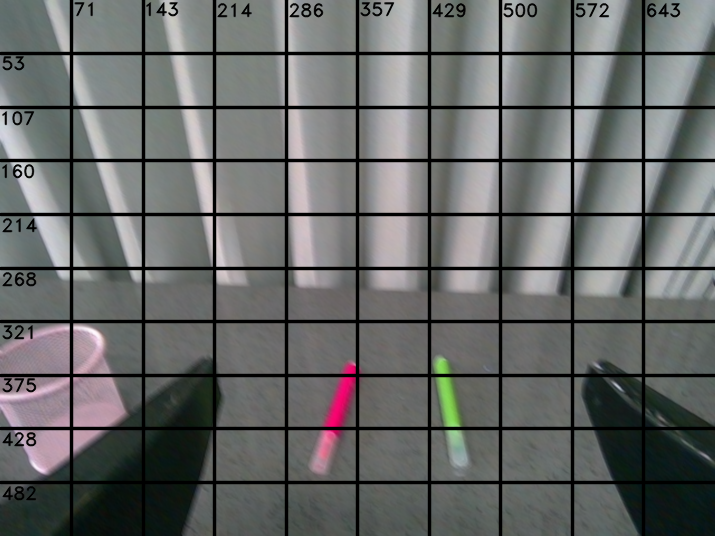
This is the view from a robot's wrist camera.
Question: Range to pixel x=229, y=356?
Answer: 0.53 m.

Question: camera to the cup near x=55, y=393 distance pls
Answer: 0.33 m.

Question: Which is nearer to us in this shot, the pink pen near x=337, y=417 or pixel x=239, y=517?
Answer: Pixel x=239, y=517.

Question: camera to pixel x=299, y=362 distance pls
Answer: 0.52 m.

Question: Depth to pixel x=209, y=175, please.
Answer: 0.58 m.

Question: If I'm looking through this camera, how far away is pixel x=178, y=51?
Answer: 0.49 m.

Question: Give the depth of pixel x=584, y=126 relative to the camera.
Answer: 0.52 m.

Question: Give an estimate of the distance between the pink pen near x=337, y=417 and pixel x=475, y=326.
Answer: 0.24 m.

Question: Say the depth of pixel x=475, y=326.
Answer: 0.58 m.

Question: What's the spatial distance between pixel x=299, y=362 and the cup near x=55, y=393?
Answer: 0.25 m.

